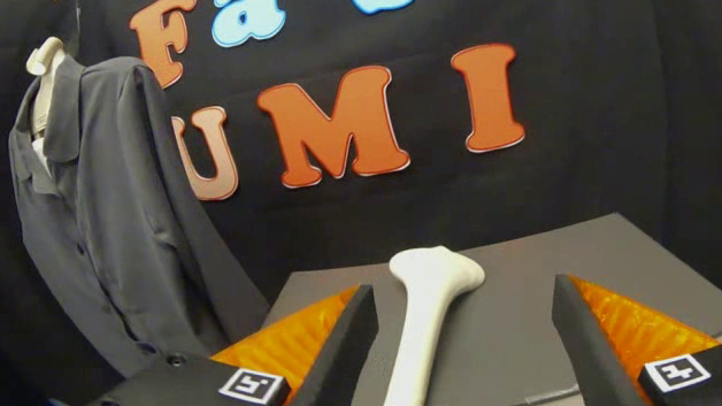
sensor-to-spot at pixel (420, 159) distance (millimeters):
1034
the spot at pixel (421, 0) vs the spot at pixel (402, 146) nearer:
spot at pixel (421, 0)
camera-to-spot at pixel (214, 189) distance (millimeters):
1142
spatial distance the spot at pixel (600, 79) to the spot at pixel (214, 189) (millimeters):
1257
lens-to-spot at pixel (455, 97) distance (millimeters):
946
the spot at pixel (269, 18) z distance from camera (millimeters):
895
the spot at pixel (600, 79) range from camera (millimeters):
847
